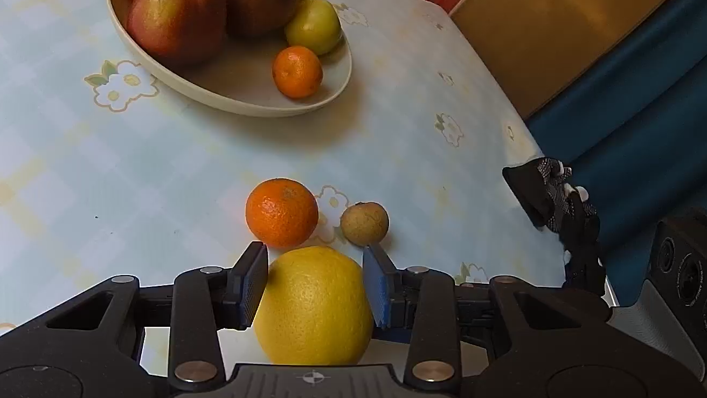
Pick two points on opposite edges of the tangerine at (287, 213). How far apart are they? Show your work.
Real size ≈ 3.7 cm
Endpoints: (245, 213), (318, 213)
Apparent size = 318 - 245 = 73 px
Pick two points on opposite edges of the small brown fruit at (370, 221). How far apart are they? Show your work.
Real size ≈ 2.8 cm
Endpoints: (341, 230), (388, 217)
Apparent size = sqrt((388 - 341)^2 + (230 - 217)^2) = 49 px
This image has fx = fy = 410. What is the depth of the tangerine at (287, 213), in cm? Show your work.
Depth = focal length * real size / apparent size = 410 * 3.7 / 73 = 20.8 cm
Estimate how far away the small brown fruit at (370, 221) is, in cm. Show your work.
Depth = focal length * real size / apparent size = 410 * 2.8 / 49 = 23.4 cm
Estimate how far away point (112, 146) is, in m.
0.195
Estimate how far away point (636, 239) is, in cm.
59.3
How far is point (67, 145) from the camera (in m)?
0.180
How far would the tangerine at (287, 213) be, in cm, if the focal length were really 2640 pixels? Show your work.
Depth = focal length * real size / apparent size = 2640 * 3.7 / 73 = 133.8 cm
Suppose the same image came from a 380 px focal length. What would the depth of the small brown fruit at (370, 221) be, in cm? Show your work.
Depth = focal length * real size / apparent size = 380 * 2.8 / 49 = 21.7 cm
